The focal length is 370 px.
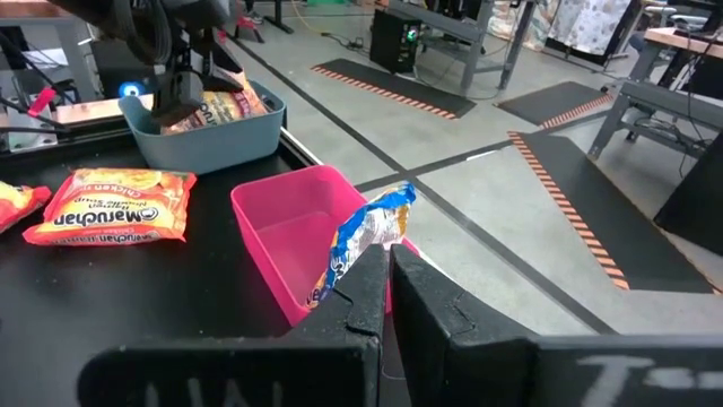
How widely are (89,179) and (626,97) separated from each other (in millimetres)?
2856

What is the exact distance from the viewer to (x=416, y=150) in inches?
95.01

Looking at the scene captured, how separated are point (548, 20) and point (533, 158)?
3309mm

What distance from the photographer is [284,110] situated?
52.3cm

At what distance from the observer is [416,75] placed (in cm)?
358.8

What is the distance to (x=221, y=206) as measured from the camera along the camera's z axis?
468 millimetres

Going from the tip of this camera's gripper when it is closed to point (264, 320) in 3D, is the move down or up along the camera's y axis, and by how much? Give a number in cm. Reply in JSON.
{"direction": "down", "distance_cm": 9.3}

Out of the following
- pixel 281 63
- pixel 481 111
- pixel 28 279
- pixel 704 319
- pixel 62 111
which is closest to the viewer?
pixel 28 279

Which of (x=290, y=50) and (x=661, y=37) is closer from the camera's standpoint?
(x=661, y=37)

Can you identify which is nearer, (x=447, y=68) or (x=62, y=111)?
(x=62, y=111)

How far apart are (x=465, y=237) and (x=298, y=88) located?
198.4 centimetres

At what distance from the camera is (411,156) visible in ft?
7.675

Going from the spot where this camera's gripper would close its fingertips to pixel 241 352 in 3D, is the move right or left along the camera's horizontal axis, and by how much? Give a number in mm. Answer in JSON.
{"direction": "left", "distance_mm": 22}

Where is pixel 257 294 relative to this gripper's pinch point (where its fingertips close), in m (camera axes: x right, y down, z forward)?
(-0.114, 0.075, 0.258)

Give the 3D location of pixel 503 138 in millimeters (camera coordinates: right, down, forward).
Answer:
(1049, -460, 2697)

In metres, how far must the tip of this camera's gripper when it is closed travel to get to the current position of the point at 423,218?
1.771

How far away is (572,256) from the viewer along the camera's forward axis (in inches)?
69.00

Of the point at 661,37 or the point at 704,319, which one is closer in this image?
the point at 704,319

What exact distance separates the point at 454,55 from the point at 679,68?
5.463 ft

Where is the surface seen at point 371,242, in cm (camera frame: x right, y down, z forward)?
(0.8, 3.2, 28.6)

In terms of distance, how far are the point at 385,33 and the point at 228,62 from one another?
3.431 m

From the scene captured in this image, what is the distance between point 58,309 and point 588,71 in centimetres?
525.3

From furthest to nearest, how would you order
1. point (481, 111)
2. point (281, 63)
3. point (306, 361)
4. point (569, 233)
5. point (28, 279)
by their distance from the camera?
point (281, 63) > point (481, 111) > point (569, 233) > point (28, 279) > point (306, 361)

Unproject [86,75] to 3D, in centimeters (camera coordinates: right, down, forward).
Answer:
(-115.7, -53.2, 153.9)

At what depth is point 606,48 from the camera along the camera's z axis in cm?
437.5

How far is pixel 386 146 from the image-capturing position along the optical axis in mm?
2415

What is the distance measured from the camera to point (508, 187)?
2183 mm
